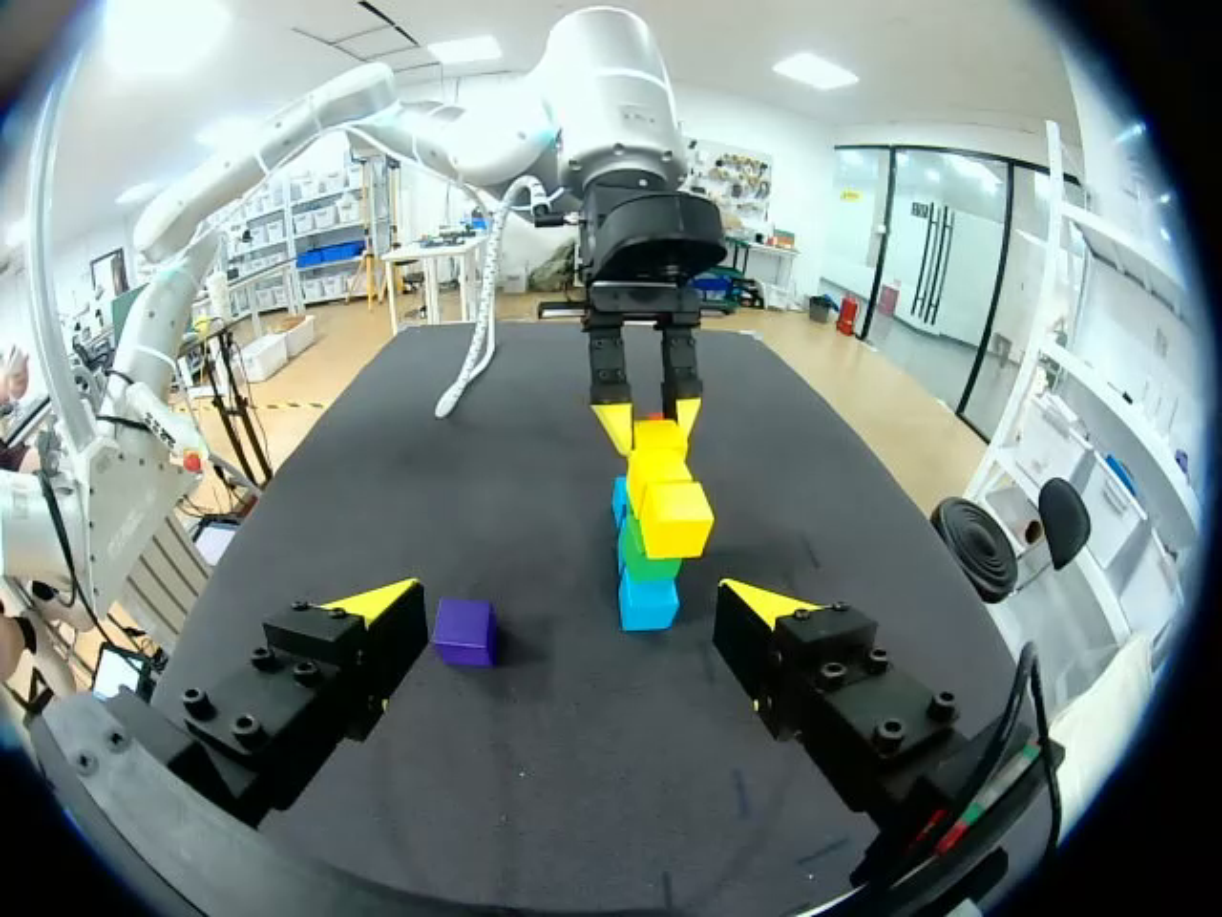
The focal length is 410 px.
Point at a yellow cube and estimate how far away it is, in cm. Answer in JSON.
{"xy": [676, 514], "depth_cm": 19.4}
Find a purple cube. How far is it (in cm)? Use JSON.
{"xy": [464, 635], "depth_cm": 19.1}
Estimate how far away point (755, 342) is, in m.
0.691
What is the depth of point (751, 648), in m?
0.076
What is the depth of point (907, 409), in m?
2.286
